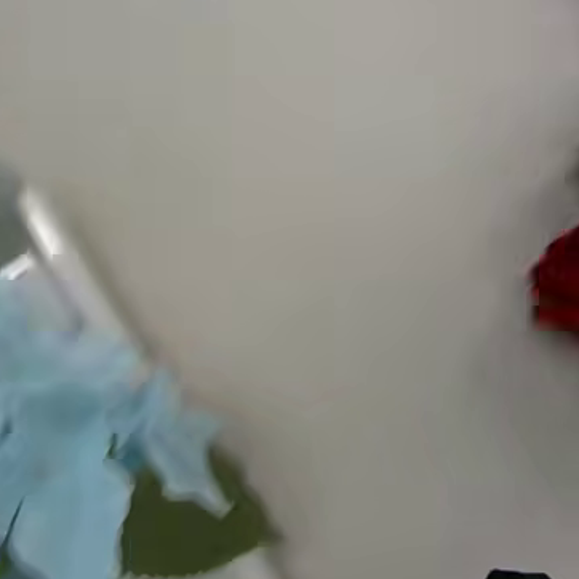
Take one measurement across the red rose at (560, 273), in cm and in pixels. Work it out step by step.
Real size ~ 5.1 cm
Edge pixels: (560, 235), (560, 328)
Size in pixels = 328 - 235 = 93 px
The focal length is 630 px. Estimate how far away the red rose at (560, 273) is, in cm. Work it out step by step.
Depth = focal length * real size / size in pixels = 630 * 5.1 / 93 = 34.5 cm
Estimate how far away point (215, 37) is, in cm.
37.3
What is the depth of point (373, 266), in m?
0.35
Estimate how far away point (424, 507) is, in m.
0.33
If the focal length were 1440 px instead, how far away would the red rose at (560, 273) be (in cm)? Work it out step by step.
Depth = focal length * real size / size in pixels = 1440 * 5.1 / 93 = 79.0 cm
